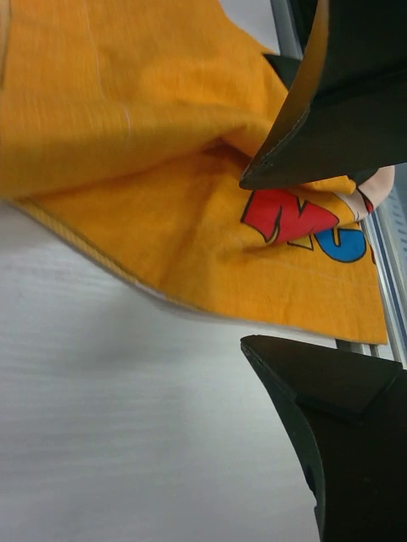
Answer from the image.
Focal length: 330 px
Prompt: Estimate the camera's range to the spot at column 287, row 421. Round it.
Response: approximately 9 centimetres

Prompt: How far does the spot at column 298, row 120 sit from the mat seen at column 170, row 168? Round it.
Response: approximately 14 centimetres

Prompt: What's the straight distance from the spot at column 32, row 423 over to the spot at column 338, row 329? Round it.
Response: approximately 21 centimetres

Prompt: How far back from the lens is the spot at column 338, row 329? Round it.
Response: approximately 25 centimetres

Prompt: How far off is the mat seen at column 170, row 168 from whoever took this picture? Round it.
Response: approximately 21 centimetres

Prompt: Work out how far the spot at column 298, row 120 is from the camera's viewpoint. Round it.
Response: approximately 8 centimetres

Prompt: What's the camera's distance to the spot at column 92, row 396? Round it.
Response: approximately 14 centimetres

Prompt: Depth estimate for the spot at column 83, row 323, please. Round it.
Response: approximately 15 centimetres

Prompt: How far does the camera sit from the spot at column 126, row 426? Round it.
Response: approximately 15 centimetres

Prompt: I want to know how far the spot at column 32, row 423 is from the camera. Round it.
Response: approximately 13 centimetres

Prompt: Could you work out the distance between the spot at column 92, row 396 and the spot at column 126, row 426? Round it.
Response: approximately 2 centimetres

